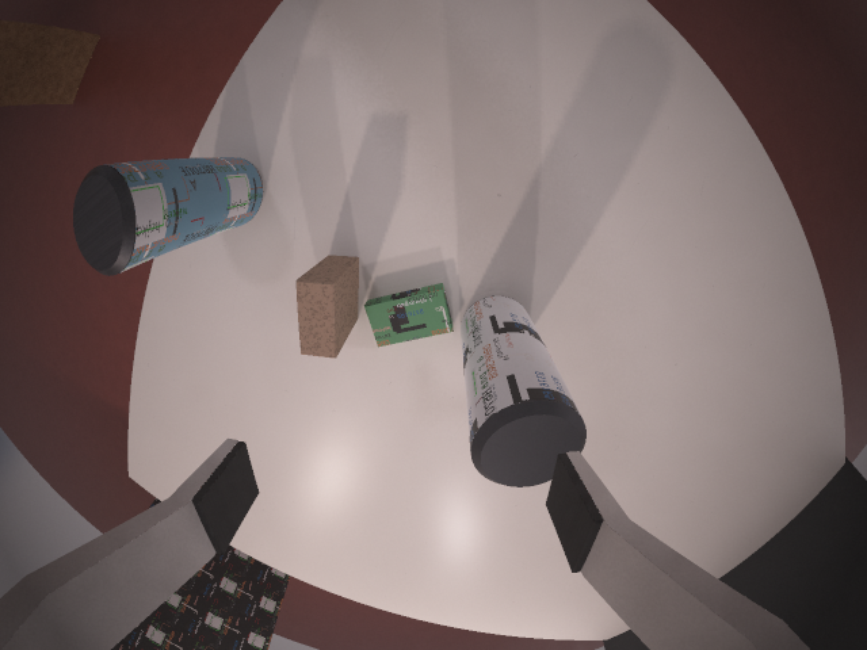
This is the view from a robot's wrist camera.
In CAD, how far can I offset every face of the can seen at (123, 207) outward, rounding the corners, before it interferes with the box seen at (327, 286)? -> Approximately 6.4 cm
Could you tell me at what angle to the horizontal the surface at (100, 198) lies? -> Approximately 0°
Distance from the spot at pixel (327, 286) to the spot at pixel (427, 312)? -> Approximately 8.1 cm
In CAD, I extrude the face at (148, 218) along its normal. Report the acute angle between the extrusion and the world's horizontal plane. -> Approximately 0°
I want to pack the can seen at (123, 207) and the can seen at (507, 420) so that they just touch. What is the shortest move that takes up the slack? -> Approximately 17.1 cm
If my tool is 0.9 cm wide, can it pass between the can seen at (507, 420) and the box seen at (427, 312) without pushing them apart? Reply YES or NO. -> NO
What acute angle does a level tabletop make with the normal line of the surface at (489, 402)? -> Approximately 0°
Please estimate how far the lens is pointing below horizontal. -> Approximately 66°
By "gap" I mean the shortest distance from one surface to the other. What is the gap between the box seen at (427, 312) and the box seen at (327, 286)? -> Approximately 0.7 cm
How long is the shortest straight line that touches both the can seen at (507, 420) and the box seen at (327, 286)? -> Approximately 7.7 cm
